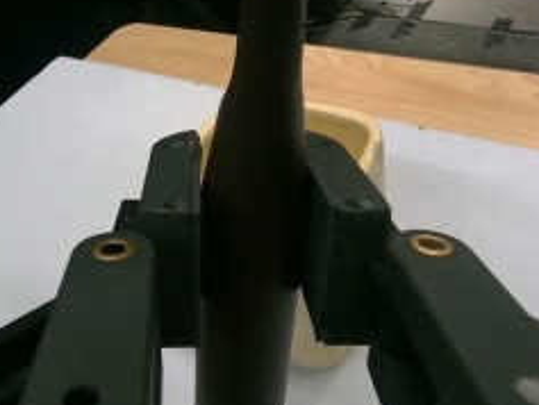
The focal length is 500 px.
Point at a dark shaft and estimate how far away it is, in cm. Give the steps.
Location: (253, 183)
Opposite edges: (203, 182), (305, 185)
Size in the image = sqrt((305 - 203)^2 + (185 - 182)^2) = 102 px
Actual size ≈ 1.8 cm
Depth = focal length * actual size / size in the image = 500 * 1.8 / 102 = 8.8 cm
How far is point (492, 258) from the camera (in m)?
0.270
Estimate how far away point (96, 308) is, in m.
0.061
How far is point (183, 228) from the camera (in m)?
0.077
